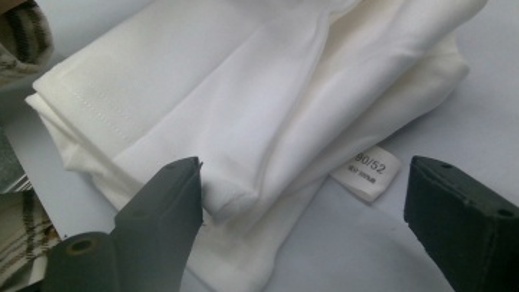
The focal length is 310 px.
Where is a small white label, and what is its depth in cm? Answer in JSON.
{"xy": [365, 173], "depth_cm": 13.2}
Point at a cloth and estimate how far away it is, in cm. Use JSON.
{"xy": [259, 101], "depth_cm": 12.5}
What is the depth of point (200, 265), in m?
0.128
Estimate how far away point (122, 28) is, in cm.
15.3
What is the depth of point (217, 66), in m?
0.138
